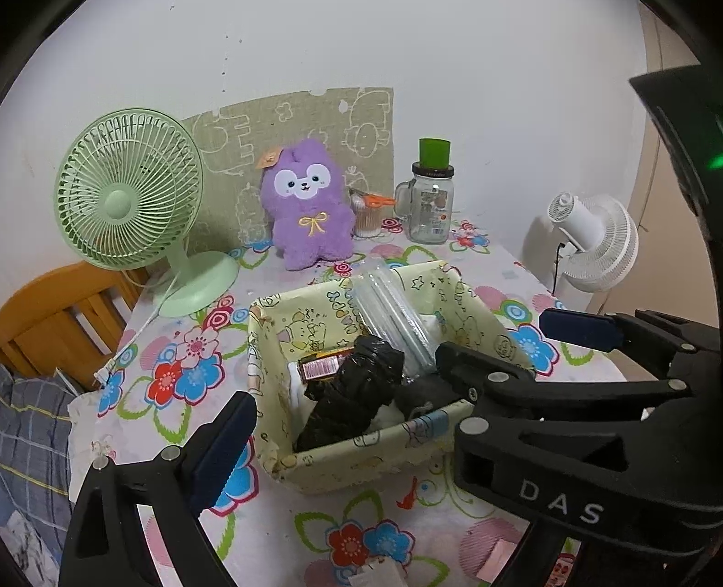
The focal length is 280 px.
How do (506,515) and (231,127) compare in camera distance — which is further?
(231,127)

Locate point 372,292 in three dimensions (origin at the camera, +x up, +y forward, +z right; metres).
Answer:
(0.001, 0.231, 0.009)

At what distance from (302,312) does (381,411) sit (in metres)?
0.114

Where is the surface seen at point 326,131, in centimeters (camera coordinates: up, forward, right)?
(29.7, 45.4, -6.3)

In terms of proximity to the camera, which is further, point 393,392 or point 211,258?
point 211,258

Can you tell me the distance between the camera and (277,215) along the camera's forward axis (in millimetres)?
426

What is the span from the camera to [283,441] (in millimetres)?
168

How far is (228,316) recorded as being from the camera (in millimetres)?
374

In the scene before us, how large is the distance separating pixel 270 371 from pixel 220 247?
16.31 inches

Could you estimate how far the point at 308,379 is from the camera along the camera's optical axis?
0.748ft

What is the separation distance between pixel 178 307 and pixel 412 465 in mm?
397

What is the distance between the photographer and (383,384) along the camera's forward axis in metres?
0.195

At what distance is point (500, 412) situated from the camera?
0.066 meters

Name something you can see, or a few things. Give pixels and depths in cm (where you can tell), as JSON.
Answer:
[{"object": "green desk fan", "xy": [130, 202]}, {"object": "purple plush toy", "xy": [309, 212], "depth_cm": 41.7}, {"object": "wooden chair", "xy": [47, 326]}, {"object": "pale yellow fabric basket", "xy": [323, 464], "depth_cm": 13.1}, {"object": "green lid", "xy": [434, 154], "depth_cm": 40.4}, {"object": "snack bar", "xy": [321, 365], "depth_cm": 23.5}]

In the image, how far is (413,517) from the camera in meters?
0.172

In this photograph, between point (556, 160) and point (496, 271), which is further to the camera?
point (556, 160)

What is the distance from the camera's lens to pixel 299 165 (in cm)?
42.3

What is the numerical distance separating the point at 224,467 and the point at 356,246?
1.487 ft
